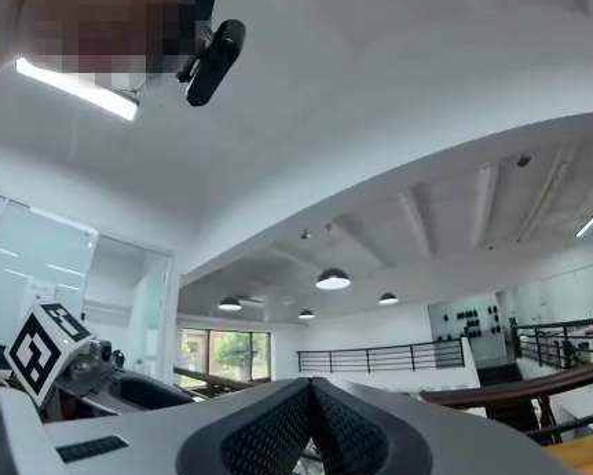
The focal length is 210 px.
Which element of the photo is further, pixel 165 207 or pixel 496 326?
pixel 496 326

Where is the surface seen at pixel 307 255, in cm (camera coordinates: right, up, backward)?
(28.7, -47.0, -552.0)

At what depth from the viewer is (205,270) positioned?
257.7 centimetres

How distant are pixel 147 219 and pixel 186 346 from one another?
4525 millimetres

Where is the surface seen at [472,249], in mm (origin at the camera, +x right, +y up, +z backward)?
(5461, -204, -5209)

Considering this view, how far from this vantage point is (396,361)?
17.602 ft

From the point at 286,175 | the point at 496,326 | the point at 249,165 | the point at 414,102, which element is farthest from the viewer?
the point at 496,326

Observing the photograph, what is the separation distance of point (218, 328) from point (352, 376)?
4709 millimetres

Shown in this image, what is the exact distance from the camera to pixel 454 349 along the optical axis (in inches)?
183.27

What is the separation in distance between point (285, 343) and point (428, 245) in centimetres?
635.5

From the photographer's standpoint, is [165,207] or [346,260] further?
[346,260]

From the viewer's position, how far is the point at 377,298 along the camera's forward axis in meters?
6.31

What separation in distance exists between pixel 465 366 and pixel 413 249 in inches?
145.47

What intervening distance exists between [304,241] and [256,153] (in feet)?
9.00

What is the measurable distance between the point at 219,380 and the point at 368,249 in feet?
14.98

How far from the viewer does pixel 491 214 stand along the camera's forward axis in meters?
3.78

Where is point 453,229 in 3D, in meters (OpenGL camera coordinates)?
(4.054, 0.343, -4.602)

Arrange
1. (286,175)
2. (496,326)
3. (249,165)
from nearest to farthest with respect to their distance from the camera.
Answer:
(286,175)
(249,165)
(496,326)

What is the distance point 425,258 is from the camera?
19.655ft

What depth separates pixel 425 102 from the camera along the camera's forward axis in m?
1.23

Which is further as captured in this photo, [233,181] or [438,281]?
[438,281]

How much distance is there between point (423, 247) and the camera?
17.759 feet

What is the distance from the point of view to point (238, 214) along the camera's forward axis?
7.316ft
